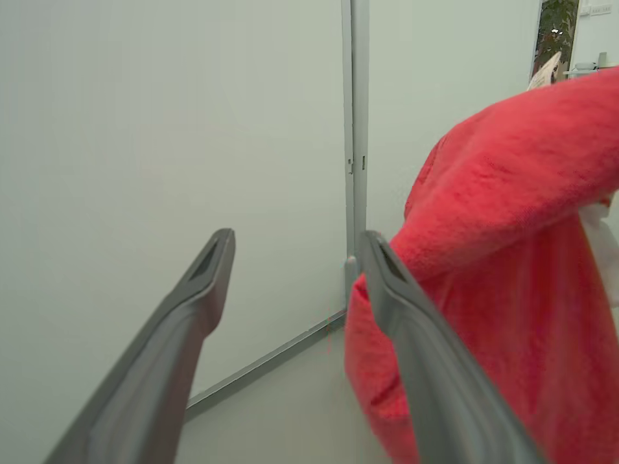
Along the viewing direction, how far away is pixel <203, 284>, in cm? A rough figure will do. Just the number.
8
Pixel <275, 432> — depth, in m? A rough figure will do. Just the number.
0.67
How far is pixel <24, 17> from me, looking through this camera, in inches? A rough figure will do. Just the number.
13
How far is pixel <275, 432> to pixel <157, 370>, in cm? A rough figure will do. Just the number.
73
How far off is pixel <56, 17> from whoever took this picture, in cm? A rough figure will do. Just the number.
35
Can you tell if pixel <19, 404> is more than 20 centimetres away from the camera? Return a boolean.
True
